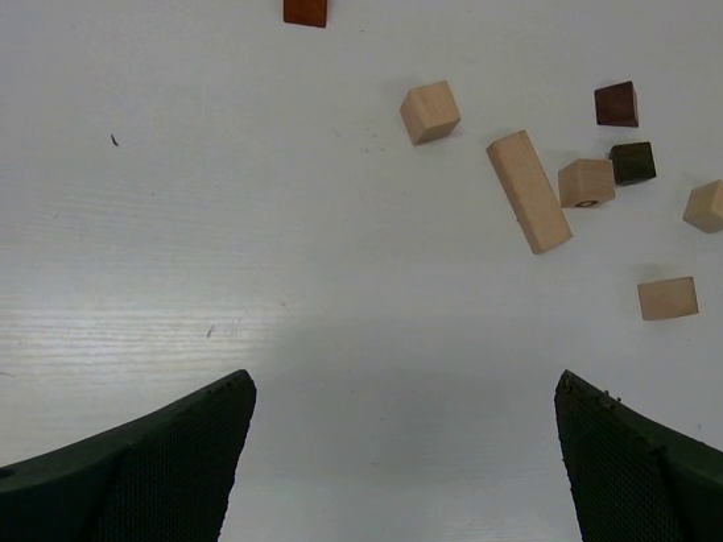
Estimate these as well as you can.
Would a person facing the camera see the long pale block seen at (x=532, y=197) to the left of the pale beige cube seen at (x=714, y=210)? no
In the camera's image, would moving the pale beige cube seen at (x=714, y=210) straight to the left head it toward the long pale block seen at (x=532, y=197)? yes
